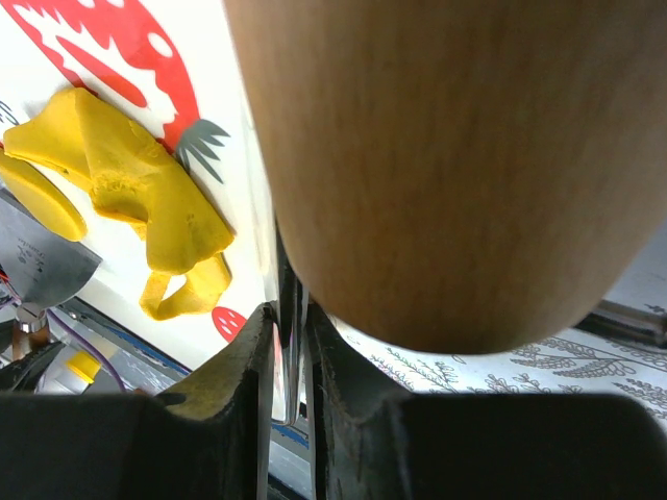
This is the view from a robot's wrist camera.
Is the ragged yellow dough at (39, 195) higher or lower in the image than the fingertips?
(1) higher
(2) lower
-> 1
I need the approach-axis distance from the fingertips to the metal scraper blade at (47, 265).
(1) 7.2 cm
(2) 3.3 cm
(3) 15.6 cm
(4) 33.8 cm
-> 1
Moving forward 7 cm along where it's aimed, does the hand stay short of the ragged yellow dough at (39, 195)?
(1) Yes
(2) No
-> 2
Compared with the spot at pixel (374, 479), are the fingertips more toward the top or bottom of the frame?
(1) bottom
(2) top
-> 2
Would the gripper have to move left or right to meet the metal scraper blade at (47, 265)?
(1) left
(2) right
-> 1
